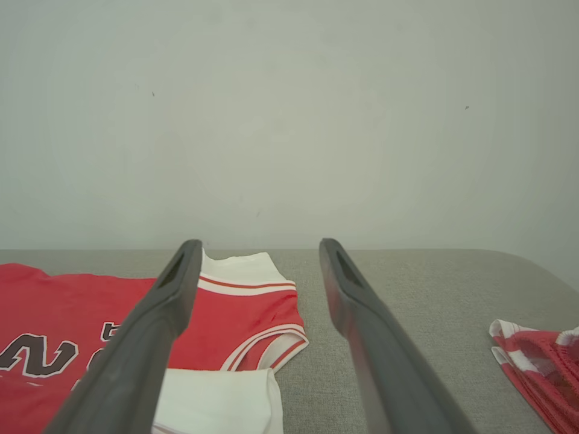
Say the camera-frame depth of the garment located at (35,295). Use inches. 12.6
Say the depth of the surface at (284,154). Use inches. 22.2
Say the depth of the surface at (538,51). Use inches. 19.5
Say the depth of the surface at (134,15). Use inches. 18.6
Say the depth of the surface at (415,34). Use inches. 19.2
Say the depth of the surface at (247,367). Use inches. 9.2
